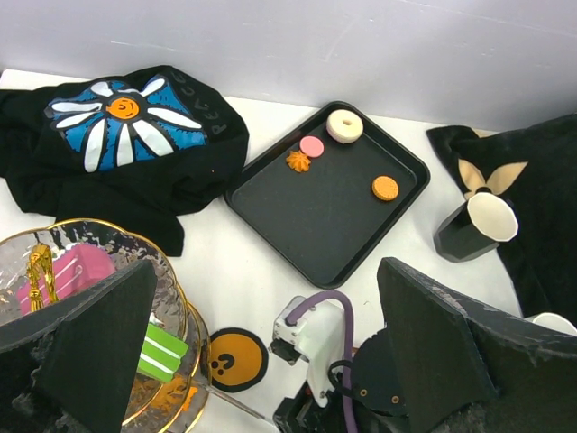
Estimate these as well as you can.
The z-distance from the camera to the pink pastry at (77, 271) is 0.261 m.
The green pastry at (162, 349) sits 0.262 m from the camera.
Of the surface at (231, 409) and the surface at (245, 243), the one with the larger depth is the surface at (245, 243).
